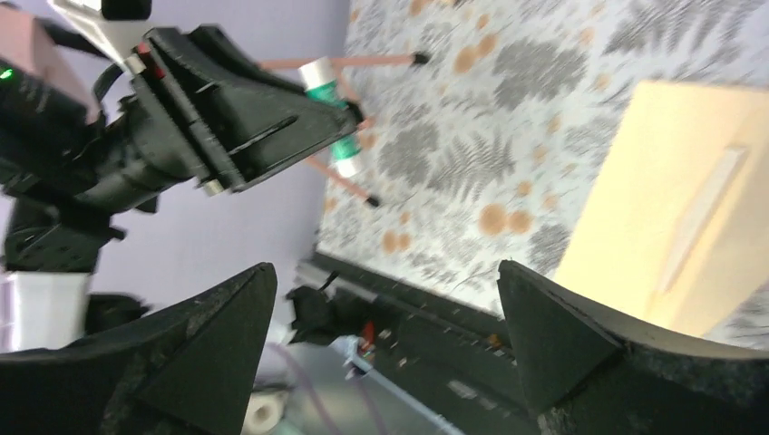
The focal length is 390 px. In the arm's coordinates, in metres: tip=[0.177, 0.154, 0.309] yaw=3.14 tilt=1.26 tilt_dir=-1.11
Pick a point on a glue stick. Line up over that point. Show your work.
Glue stick: at (318, 76)
Spot straight below the gripper: (690, 272)
Gap right in the image: about -0.077 m
Gap up in the image: about 0.115 m
Image right, in the arm's axes = (cos(yaw), sin(yaw)) = (cos(3.14), sin(3.14)) = (-1.000, 0.002)
Image up, in the arm's axes = (-sin(yaw), cos(yaw)) = (-0.002, -1.000)
Move = gap right * image right + gap up * image up = -0.077 * (-1.000, 0.002) + 0.115 * (-0.002, -1.000) = (0.077, -0.115) m
Target = tip + move = (0.177, 0.154) + (0.077, -0.115) = (0.254, 0.039) m
Distance to move = sqrt(0.077^2 + (-0.115)^2) = 0.138 m
Lined up before moving (within 0.02 m)? 0.138 >= 0.02, so no
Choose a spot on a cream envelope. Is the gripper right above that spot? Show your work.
Cream envelope: at (666, 258)
Spot straight below the gripper: (690, 272)
Gap right in the image: about -0.017 m
Gap up in the image: about 0.012 m
Image right, in the arm's axes = (cos(yaw), sin(yaw)) = (cos(3.14), sin(3.14)) = (-1.000, 0.002)
Image up, in the arm's axes = (-sin(yaw), cos(yaw)) = (-0.002, -1.000)
Move = gap right * image right + gap up * image up = -0.017 * (-1.000, 0.002) + 0.012 * (-0.002, -1.000) = (0.017, -0.012) m
Target = tip + move = (0.177, 0.154) + (0.017, -0.012) = (0.194, 0.142) m
Distance to move = sqrt(0.017^2 + (-0.012)^2) = 0.021 m
Lined up (within 0.02 m)? 0.021 >= 0.02, so no
